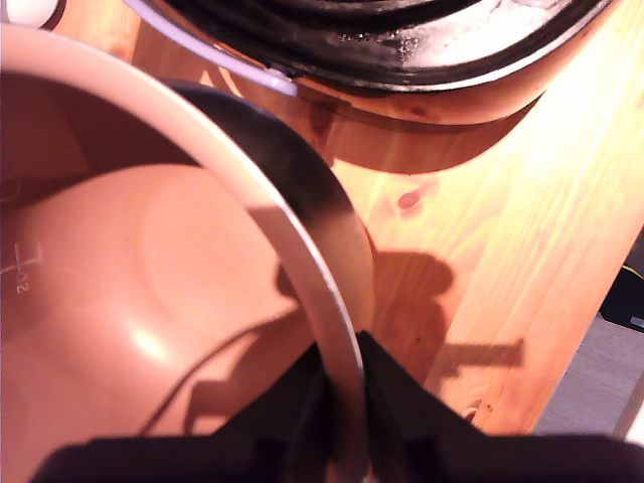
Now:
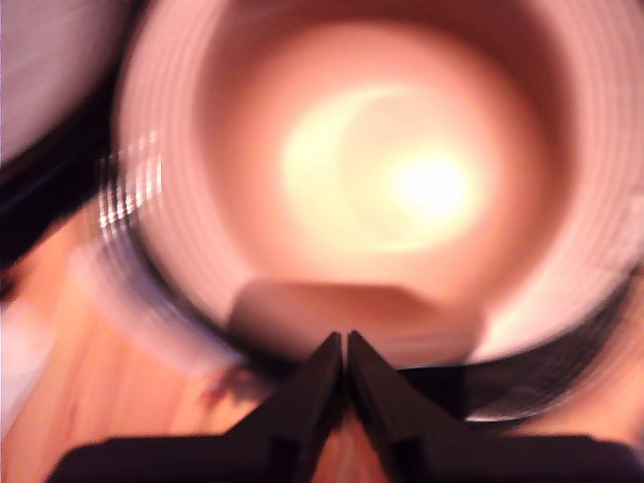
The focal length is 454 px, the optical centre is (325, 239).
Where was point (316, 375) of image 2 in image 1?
on the gripper
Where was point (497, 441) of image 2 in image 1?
on the gripper
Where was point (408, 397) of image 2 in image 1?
on the gripper
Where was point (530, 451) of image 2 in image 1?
on the gripper
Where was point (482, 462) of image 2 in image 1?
on the gripper
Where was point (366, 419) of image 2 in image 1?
on the gripper
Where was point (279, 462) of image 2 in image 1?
on the gripper
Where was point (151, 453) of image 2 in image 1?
on the gripper
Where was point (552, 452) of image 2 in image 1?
on the gripper
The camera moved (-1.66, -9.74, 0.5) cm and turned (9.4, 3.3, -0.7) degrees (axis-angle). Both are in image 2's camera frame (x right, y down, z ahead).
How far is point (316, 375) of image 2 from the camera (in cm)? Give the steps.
Match in image 1: it moves with the camera, so can't triangulate
Depth ~ 10.3 cm
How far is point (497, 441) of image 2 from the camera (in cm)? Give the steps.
Match in image 1: it moves with the camera, so can't triangulate
Depth ~ 5.6 cm
